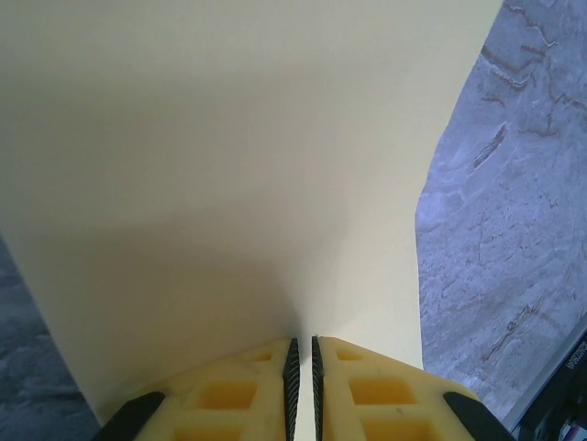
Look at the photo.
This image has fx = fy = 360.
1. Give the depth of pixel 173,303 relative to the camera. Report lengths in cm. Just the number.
7.1
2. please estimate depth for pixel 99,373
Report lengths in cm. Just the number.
6.4
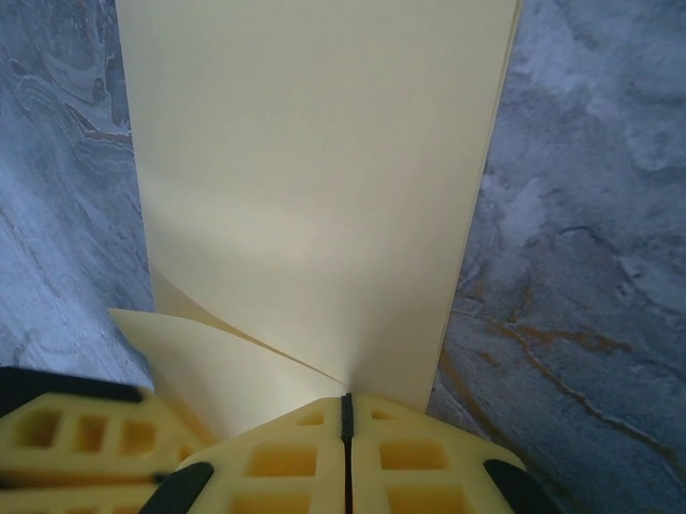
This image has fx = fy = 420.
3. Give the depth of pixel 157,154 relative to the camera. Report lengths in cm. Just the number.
11.7
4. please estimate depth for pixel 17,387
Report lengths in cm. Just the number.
11.1
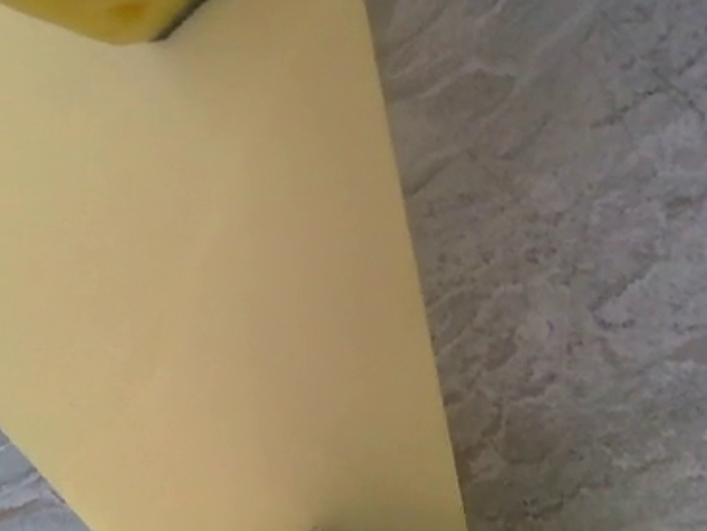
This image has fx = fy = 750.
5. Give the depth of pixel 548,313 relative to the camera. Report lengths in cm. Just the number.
10.4
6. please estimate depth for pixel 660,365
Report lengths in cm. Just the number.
10.0
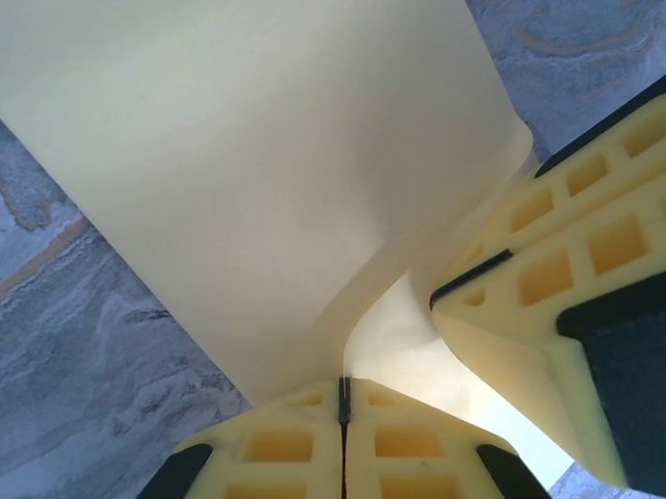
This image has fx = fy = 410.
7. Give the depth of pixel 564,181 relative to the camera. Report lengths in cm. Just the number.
7.9
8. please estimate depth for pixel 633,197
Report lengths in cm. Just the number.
6.1
